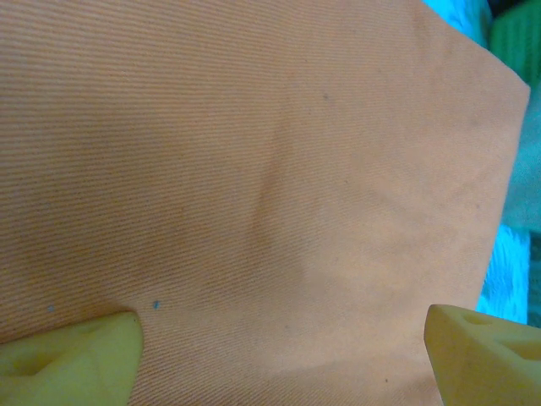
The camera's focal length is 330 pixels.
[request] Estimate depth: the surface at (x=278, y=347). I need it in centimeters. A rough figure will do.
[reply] 13 centimeters
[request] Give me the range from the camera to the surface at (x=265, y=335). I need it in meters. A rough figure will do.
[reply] 0.12 meters
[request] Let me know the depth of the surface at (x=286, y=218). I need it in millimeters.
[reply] 123 millimeters
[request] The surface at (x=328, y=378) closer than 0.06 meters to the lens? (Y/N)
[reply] N
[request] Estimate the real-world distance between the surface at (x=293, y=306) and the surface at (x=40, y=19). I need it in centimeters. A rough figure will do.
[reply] 12 centimeters
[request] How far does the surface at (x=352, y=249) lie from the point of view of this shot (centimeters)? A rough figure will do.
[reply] 14 centimeters
